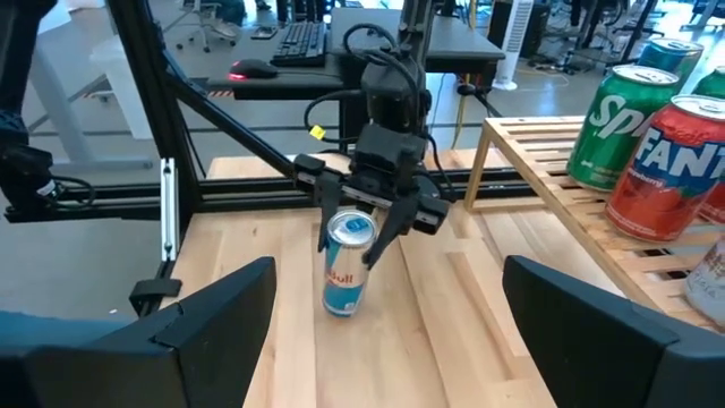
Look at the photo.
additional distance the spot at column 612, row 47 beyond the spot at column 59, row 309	250.9 centimetres.
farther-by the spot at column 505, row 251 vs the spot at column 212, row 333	49.6 centimetres.
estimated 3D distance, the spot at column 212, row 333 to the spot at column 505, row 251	55.9 centimetres.
